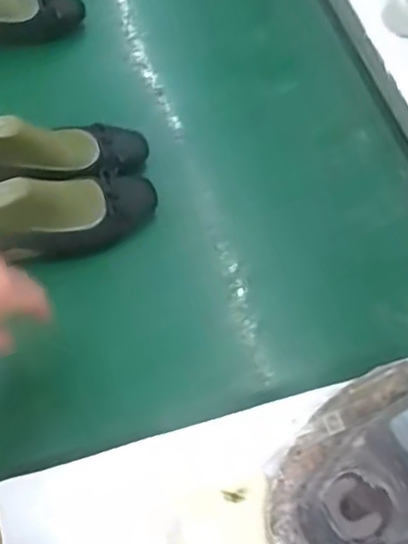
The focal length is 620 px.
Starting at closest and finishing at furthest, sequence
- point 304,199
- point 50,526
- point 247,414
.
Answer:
point 50,526 < point 247,414 < point 304,199

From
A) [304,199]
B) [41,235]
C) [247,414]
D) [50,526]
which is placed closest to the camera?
[50,526]

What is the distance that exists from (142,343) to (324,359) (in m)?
0.214

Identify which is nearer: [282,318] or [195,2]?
[282,318]

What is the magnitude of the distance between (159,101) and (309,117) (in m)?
0.218

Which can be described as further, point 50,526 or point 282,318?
point 282,318

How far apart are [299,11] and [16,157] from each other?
0.522 metres

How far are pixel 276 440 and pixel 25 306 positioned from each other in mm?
283

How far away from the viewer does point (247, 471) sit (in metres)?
0.595

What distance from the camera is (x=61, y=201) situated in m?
0.710

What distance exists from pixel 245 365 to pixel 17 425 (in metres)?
0.267

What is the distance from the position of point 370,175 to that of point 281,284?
0.218m

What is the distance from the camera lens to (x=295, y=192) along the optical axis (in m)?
0.863

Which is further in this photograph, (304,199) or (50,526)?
(304,199)

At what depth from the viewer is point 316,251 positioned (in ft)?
2.665

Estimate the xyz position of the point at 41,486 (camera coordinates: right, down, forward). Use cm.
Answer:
(-16.1, 21.2, 58.5)

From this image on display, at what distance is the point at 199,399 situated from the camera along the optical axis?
0.684 meters

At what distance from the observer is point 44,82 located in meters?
0.875

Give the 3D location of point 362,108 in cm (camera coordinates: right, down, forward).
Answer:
(22.9, -23.5, 94.5)

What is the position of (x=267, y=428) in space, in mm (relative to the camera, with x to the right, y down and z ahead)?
(65, 161, 624)

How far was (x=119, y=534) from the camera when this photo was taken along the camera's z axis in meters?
0.577

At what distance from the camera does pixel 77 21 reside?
0.929 meters

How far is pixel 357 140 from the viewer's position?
0.906m
